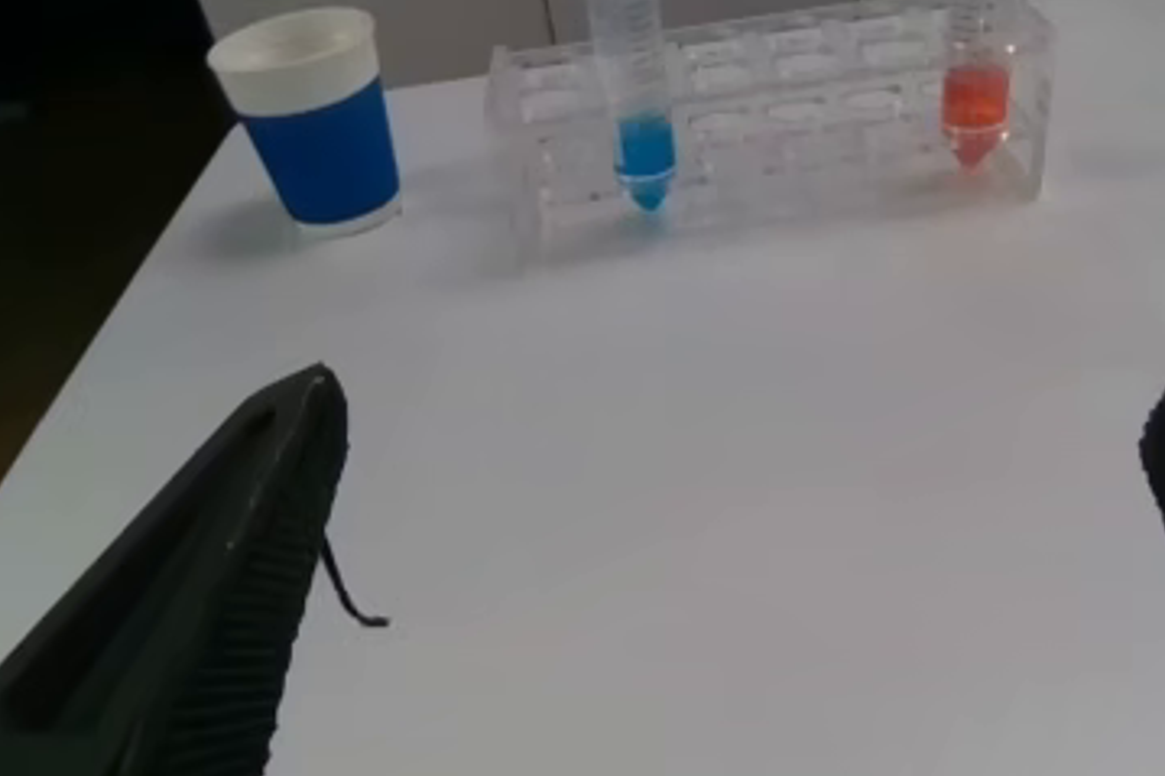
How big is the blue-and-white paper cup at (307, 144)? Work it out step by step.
Actual size: about 10.7 cm
Edge pixels: (285, 13), (323, 234)
Apparent size = sqrt((323 - 285)^2 + (234 - 13)^2) = 224 px
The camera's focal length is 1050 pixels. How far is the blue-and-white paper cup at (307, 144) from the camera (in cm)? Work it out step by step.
Distance = focal length * actual size / apparent size = 1050 * 10.7 / 224 = 50.2 cm
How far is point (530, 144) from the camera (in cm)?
45.1
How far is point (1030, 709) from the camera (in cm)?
27.6
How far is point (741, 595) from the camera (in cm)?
31.8
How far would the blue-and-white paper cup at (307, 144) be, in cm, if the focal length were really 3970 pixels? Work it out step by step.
Distance = focal length * actual size / apparent size = 3970 * 10.7 / 224 = 189.6 cm
